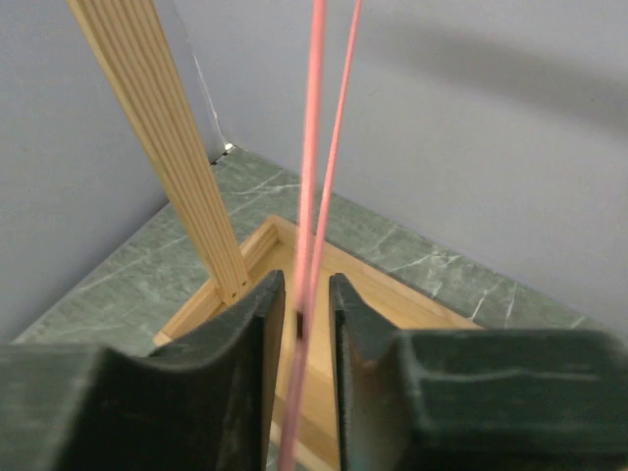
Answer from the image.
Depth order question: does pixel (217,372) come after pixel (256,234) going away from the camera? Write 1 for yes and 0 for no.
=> 0
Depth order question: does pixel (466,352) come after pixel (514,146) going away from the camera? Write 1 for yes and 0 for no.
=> 0
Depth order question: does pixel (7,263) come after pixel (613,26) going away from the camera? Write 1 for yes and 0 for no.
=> 1
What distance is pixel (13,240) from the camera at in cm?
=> About 51 centimetres.
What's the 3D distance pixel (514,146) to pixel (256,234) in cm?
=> About 34 centimetres.
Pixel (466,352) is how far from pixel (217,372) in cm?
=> About 4 centimetres.
